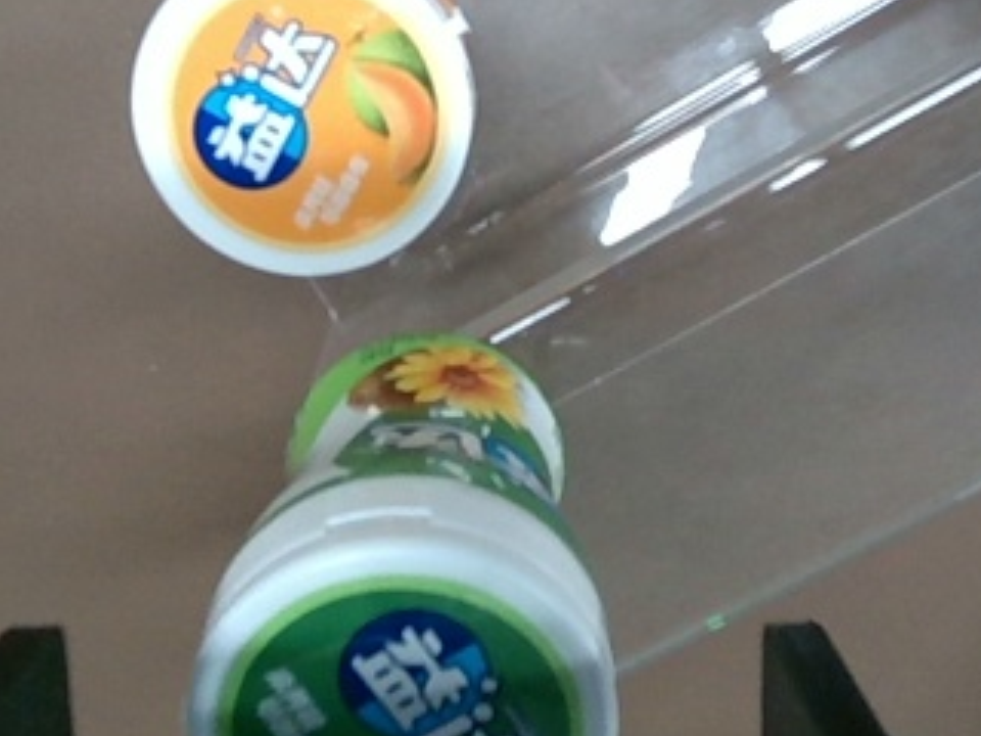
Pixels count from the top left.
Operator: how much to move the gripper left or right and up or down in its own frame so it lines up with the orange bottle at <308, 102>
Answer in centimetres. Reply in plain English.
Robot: The in-plane displacement from the gripper axis to the orange bottle at <308, 102> amounts to 2.1 centimetres to the left and 6.9 centimetres up.
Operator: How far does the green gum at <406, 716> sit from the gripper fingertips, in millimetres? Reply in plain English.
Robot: The green gum at <406, 716> lies roughly 13 millimetres from the fingertips.
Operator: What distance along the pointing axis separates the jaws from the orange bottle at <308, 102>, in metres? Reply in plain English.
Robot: The remaining forward travel before the fingers are even with the orange bottle at <308, 102> is 0.041 metres.
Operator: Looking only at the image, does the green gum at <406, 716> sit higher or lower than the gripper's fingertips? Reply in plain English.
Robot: In the image, the green gum at <406, 716> appears lower than the gripper's fingertips.
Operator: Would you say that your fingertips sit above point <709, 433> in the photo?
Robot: No.
